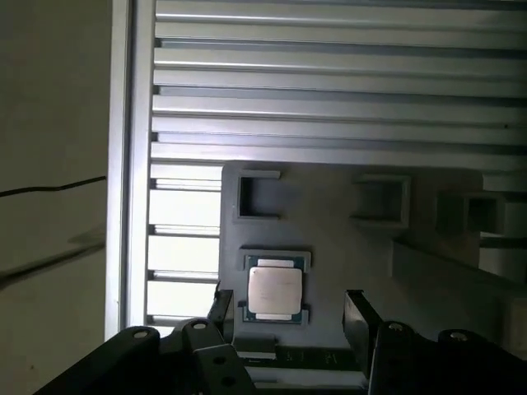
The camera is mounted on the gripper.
the small square silvery cpu @ (275,287) grip opening: 1.7 inches
viewer distance to the small square silvery cpu @ (275,287): 10.2 inches
